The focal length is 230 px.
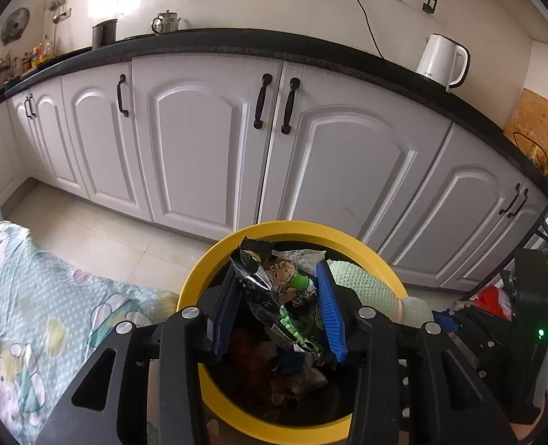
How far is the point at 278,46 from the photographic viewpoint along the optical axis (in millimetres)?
336

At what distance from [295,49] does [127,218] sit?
96.9 centimetres

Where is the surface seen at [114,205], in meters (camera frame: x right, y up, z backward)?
(-0.674, 0.068, -0.784)

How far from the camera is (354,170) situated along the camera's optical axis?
0.51m

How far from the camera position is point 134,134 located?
536mm

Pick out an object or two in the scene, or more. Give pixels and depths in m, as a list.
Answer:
- snack wrapper (287,288): 0.115 m
- yellow-rimmed bin (203,273): 0.239 m

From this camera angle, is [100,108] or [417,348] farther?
[100,108]

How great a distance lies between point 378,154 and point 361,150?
0.04 meters

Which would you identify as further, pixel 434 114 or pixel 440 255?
pixel 440 255

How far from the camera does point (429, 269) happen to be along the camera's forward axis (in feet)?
2.28

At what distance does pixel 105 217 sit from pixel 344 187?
104.8 centimetres

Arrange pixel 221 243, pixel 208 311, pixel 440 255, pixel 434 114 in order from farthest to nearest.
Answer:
pixel 440 255 → pixel 434 114 → pixel 221 243 → pixel 208 311

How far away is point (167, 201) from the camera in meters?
0.70

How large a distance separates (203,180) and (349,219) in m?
0.42

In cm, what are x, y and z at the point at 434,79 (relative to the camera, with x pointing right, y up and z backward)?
(59.1, 52.2, -54.8)

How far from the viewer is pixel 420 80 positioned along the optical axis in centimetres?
30.9

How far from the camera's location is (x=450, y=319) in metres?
0.15

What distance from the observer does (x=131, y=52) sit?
0.36 metres
